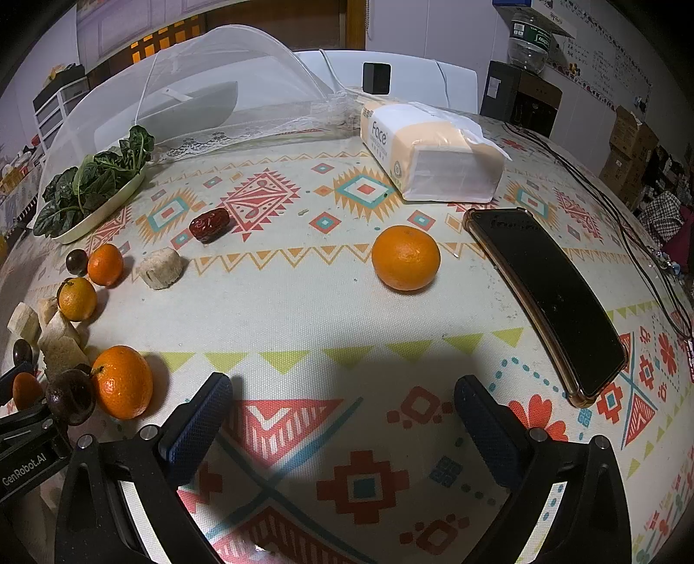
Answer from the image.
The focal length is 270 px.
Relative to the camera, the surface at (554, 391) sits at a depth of 10.6 centimetres.
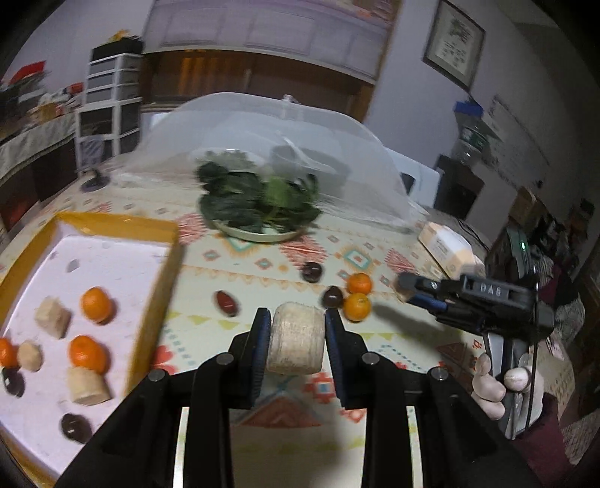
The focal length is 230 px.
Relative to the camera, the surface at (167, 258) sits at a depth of 20.6 centimetres.
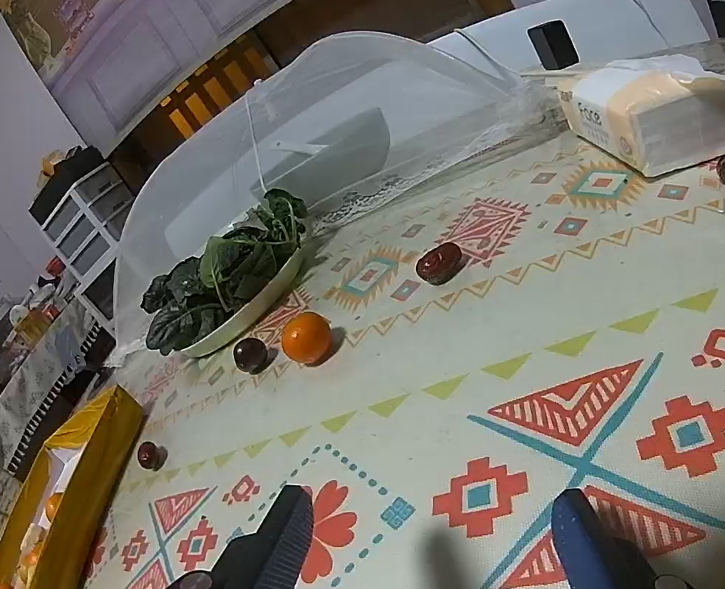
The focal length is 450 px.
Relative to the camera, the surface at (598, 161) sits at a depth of 30.0 centimetres.
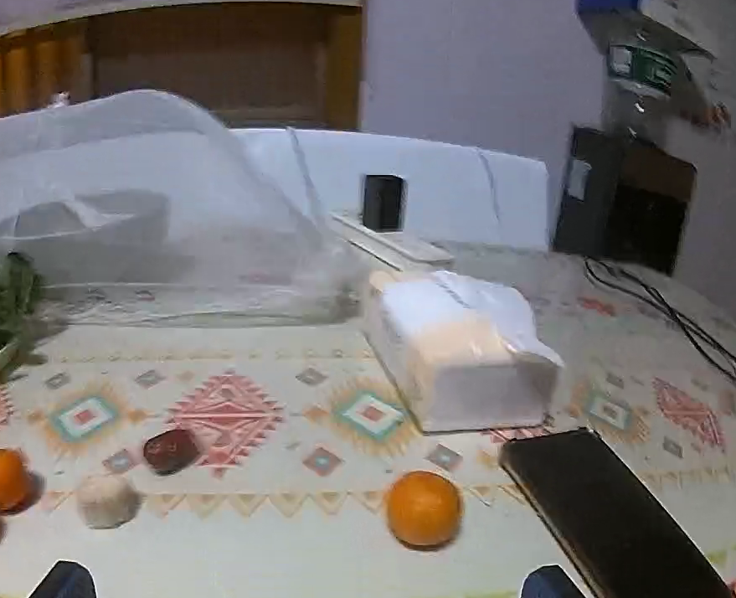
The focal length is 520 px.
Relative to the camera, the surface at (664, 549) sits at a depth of 21.1 centimetres.
